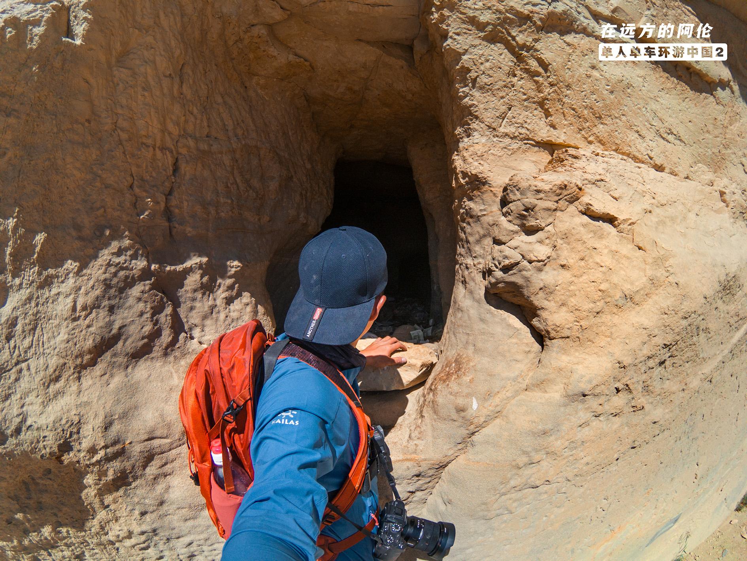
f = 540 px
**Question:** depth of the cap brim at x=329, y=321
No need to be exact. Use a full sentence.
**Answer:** Relative to the camera, the cap brim at x=329, y=321 sits at a depth of 40 inches.

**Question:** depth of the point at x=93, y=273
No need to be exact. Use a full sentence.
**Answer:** Relative to the camera, the point at x=93, y=273 sits at a depth of 49 inches.

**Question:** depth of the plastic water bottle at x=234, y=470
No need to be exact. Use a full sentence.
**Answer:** Relative to the camera, the plastic water bottle at x=234, y=470 sits at a depth of 42 inches.

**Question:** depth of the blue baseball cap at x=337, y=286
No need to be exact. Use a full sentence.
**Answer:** Relative to the camera, the blue baseball cap at x=337, y=286 sits at a depth of 40 inches.

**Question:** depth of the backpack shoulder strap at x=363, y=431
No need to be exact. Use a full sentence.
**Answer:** Relative to the camera, the backpack shoulder strap at x=363, y=431 sits at a depth of 41 inches.

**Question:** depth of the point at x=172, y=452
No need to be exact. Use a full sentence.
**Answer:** Relative to the camera, the point at x=172, y=452 sits at a depth of 52 inches.

